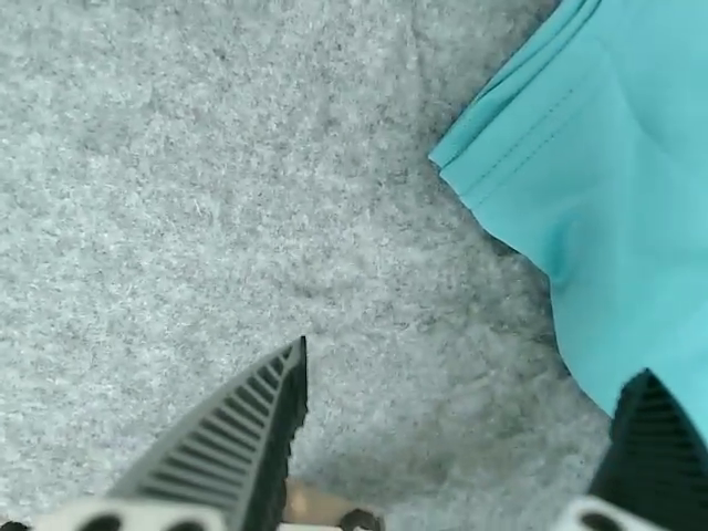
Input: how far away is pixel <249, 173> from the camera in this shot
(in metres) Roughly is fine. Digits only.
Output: 0.17
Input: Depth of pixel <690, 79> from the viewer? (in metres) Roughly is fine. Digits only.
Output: 0.15
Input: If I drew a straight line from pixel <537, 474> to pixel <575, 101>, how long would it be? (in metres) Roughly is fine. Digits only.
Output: 0.17
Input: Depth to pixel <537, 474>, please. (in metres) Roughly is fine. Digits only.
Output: 0.24
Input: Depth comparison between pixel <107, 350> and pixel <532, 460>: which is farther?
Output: pixel <532, 460>
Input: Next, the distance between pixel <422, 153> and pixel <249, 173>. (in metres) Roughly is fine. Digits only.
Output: 0.06
